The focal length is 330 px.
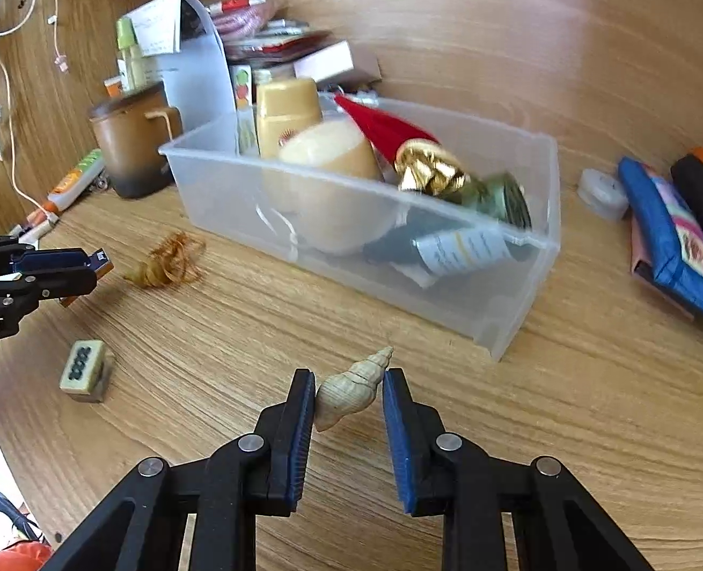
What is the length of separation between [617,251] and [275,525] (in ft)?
1.080

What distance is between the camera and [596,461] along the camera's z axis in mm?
114

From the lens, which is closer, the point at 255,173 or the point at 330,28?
the point at 255,173

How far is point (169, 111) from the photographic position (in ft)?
0.797

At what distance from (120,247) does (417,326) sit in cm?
25.3

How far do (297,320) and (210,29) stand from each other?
30.8cm

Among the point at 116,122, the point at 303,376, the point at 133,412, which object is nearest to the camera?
the point at 303,376

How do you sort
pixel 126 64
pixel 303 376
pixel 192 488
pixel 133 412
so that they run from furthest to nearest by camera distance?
pixel 126 64 > pixel 133 412 > pixel 303 376 > pixel 192 488

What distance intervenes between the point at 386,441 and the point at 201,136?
0.250 meters

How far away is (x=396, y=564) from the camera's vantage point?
0.094 m

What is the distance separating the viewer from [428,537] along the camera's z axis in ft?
0.332

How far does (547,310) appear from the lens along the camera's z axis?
7.29 inches

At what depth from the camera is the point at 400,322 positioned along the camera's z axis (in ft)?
0.599

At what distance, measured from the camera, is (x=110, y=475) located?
0.361 feet

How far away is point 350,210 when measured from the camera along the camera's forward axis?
0.154 metres

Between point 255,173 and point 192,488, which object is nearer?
point 192,488

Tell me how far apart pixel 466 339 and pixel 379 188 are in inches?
3.70

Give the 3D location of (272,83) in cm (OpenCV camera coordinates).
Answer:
(-5.1, -13.3, 18.5)

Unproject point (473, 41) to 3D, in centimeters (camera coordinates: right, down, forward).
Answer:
(13.2, -26.6, 26.9)

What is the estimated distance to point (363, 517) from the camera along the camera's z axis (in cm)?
10.9

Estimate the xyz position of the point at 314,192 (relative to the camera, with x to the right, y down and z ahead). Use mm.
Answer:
(-18, -45, 157)

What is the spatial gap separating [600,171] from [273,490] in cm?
41.2

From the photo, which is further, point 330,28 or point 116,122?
point 330,28
